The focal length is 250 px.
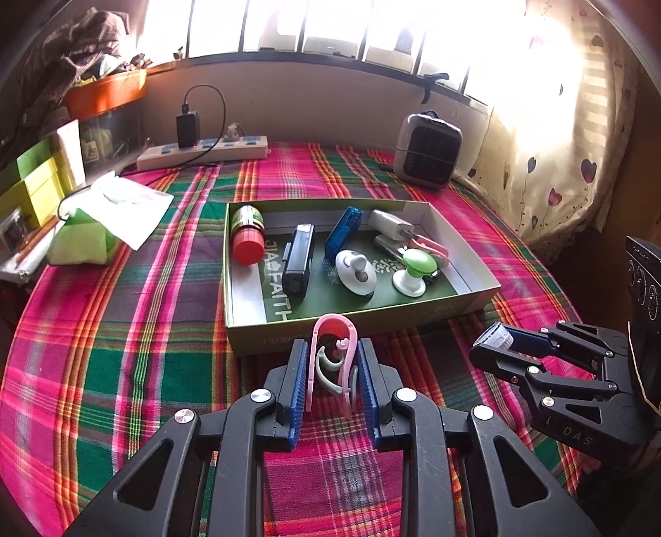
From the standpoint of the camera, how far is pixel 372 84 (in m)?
0.46

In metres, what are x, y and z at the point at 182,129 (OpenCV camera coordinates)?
(-0.264, -0.274, 0.341)

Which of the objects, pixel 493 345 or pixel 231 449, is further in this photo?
pixel 493 345

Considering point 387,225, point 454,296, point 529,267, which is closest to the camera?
point 454,296

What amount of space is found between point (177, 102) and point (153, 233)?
459mm

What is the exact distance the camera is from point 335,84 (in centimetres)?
45.7

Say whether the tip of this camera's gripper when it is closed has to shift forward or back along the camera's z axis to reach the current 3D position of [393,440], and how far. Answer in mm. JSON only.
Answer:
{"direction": "back", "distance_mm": 65}

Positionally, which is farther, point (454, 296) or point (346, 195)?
point (346, 195)

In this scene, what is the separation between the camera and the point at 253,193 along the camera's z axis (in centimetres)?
31.2

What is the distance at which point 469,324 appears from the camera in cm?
21.5

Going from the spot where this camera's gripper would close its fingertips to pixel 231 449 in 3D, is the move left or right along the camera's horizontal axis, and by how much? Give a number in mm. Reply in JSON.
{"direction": "left", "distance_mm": 26}

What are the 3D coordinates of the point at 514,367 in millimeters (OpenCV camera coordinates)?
(115, 54, 121)

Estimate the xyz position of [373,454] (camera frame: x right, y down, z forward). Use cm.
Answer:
(2.7, 10.7, 13.0)

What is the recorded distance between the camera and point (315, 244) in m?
0.26

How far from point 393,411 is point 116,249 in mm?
292

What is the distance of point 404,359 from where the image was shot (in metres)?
0.18

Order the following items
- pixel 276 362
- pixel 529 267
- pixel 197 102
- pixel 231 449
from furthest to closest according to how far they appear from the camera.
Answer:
pixel 197 102 > pixel 529 267 > pixel 276 362 > pixel 231 449

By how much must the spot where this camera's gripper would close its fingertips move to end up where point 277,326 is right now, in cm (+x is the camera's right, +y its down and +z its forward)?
(-3.1, -0.8, 1.5)

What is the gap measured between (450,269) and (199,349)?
26.1 cm

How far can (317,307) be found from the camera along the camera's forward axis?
201mm

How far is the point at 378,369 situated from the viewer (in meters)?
0.09

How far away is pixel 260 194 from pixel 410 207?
0.634ft

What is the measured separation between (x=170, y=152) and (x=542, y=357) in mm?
578

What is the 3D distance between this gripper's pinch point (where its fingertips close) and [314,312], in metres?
0.07

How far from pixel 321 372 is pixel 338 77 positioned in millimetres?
607

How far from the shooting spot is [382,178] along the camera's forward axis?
1.417 ft
